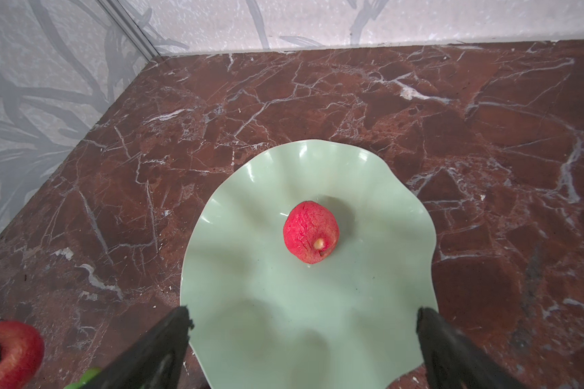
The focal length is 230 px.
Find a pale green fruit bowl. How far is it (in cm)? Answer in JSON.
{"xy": [298, 325], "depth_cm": 22.5}
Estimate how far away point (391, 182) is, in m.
0.201
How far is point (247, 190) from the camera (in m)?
0.266
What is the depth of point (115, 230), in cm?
36.4
